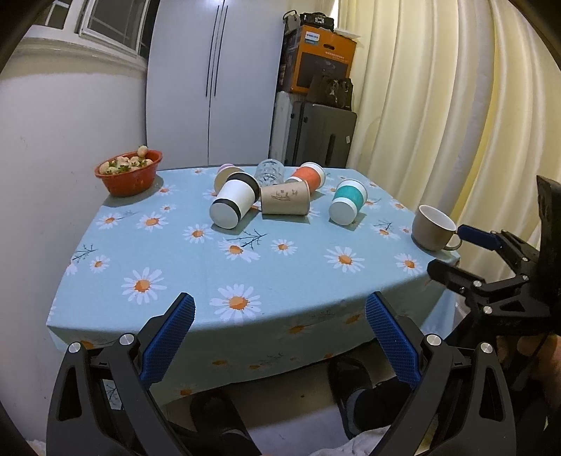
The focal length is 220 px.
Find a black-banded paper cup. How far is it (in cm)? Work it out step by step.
Position in the image: (238, 192)
Edge pixels: (219, 191), (248, 209)
Size in pixels = sqrt((248 - 219)^2 + (209 - 191)^2) = 34 px
Actual size ≈ 5.9 cm
Depth = focal length * actual size / size in pixels = 220 * 5.9 / 34 = 38.2 cm
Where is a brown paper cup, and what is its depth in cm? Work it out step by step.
Position in the image: (289, 198)
Edge pixels: (261, 199), (309, 197)
Size in pixels = sqrt((309 - 261)^2 + (199 - 197)^2) = 48 px
Actual size ≈ 8.8 cm
Depth = focal length * actual size / size in pixels = 220 * 8.8 / 48 = 40.3 cm
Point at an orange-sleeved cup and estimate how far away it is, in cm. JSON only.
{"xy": [310, 171], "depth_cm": 48.2}
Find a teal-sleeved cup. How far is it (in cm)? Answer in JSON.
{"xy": [351, 195], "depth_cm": 41.0}
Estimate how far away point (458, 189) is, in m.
0.695
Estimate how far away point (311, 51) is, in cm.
105.9
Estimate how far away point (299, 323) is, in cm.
26.4
